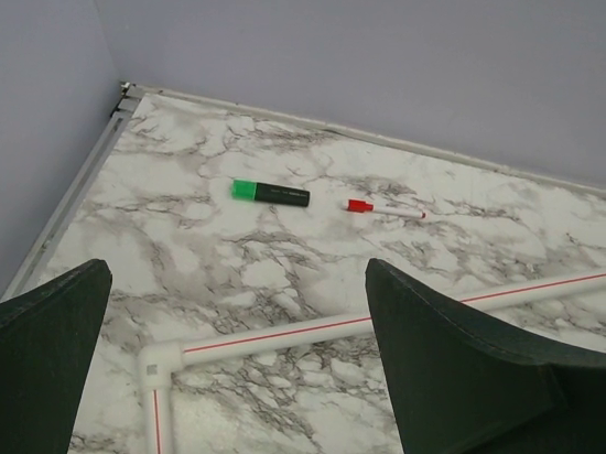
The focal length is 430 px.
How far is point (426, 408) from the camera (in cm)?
9.6
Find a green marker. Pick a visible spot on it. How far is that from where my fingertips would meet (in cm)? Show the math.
Where the fingertips would meet: at (237, 269), depth ≈ 14.9 cm
Green marker: at (245, 190), depth ≈ 58.1 cm
Forward = object depth − fingertip depth = 58.1 − 14.9 = 43.2 cm
Right of the fingertips ≈ -0.9 cm
Down from the fingertips ≈ -5.2 cm
Total distance = √(forward² + right² + down²) = √(43.2² + (-0.9)² + (-5.2)²) = 43.5 cm
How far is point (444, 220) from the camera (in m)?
0.580
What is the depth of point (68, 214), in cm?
57.5
